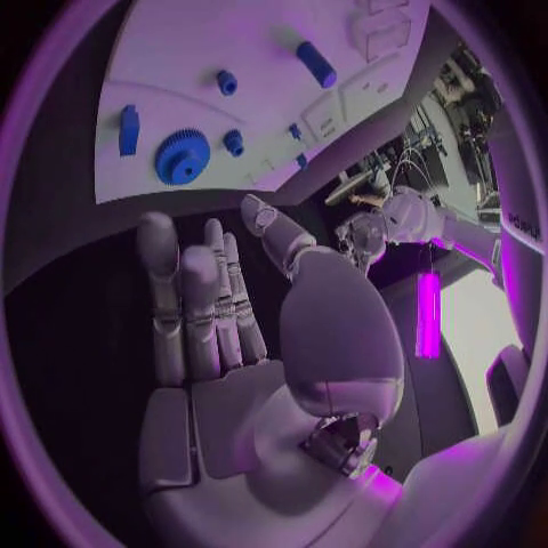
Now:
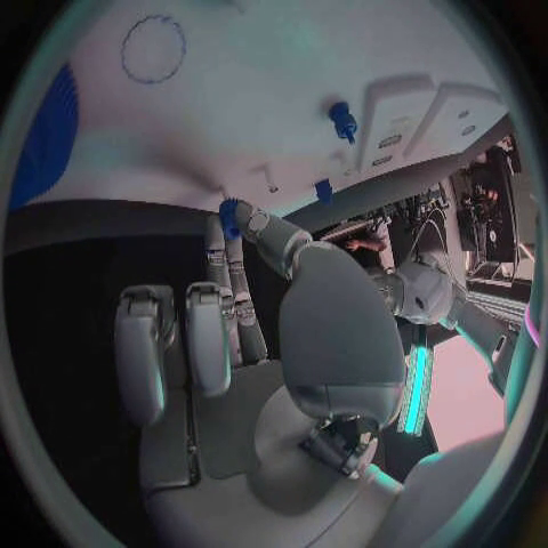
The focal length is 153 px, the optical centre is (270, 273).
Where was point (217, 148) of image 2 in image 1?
[247, 159]
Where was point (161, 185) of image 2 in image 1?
[223, 179]
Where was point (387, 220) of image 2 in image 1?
[384, 168]
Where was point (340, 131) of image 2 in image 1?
[294, 137]
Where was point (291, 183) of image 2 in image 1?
[281, 163]
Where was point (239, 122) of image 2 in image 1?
[254, 148]
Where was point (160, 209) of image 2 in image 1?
[217, 193]
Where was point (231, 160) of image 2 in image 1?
[252, 162]
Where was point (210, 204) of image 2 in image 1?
[242, 185]
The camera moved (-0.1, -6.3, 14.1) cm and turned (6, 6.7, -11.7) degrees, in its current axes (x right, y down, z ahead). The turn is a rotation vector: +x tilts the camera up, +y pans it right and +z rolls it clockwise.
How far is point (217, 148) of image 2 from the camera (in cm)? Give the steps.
Match in image 1: (247, 159)
Lens distortion: too large to triangulate
Estimated depth ≈ 8.1 cm
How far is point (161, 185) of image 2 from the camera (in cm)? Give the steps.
Match in image 1: (223, 179)
Lens distortion: too large to triangulate
Estimated depth ≈ 8.6 cm
